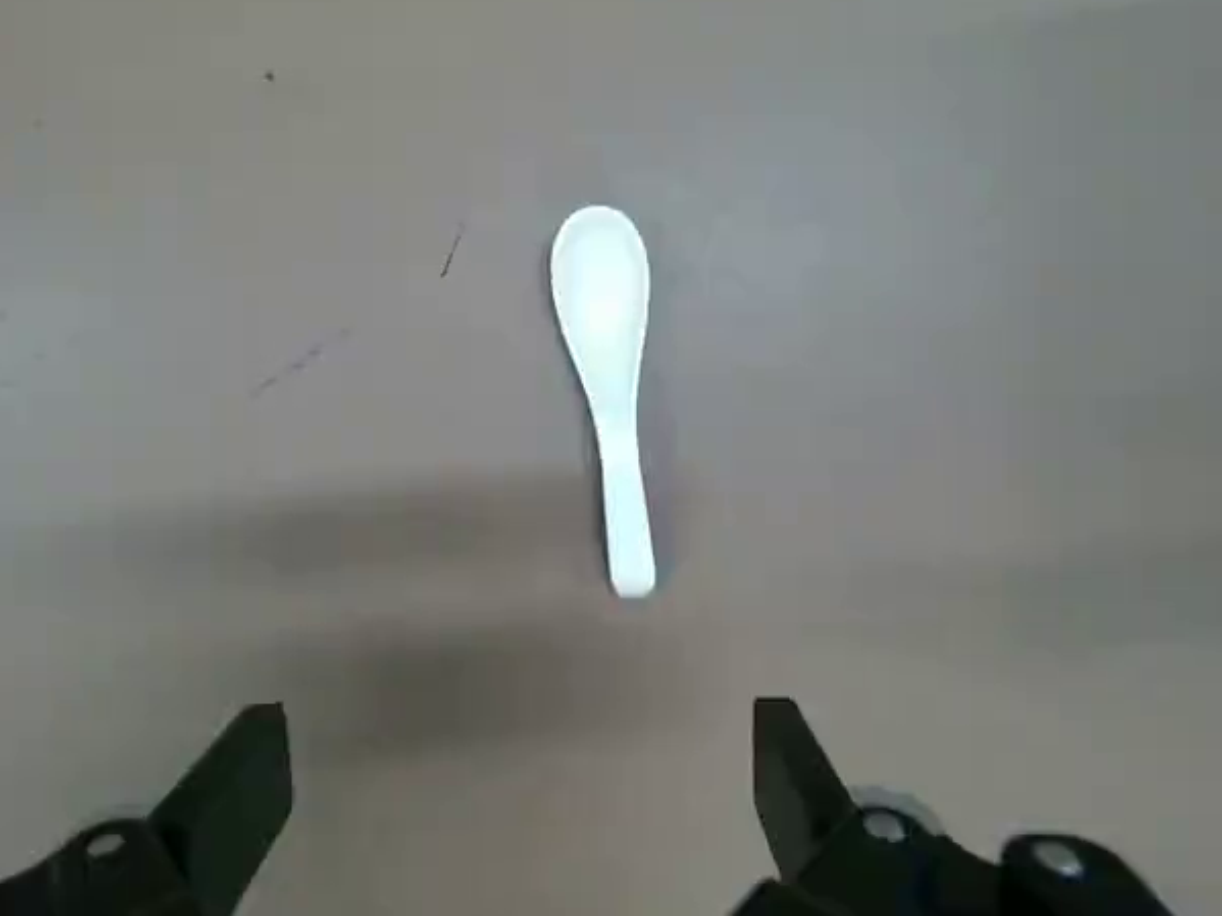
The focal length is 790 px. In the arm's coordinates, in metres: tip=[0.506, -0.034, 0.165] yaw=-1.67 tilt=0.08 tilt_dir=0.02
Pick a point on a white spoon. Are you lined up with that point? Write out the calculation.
White spoon: pixel (598, 251)
Going straight down, the gripper lands at: (555, 551)
Error right in the image ≈ 0.018 m
Error up in the image ≈ 0.114 m
Image right, in the arm's axes = (cos(yaw), sin(yaw)) = (cos(-1.67), sin(-1.67)) = (-0.099, -0.995)
Image up, in the arm's axes = (-sin(yaw), cos(yaw)) = (0.995, -0.099)
Move = error right × image right + error up × image up = 0.018 × (-0.099, -0.995) + 0.114 × (0.995, -0.099) = (0.112, -0.029) m
New position = tip + move = (0.506, -0.034) + (0.112, -0.029) = (0.618, -0.063) m
Distance to move = √(0.112² + (-0.029)²) = 0.116 m
Lined up (within 0.02 m)? 0.116 ≥ 0.02, so no
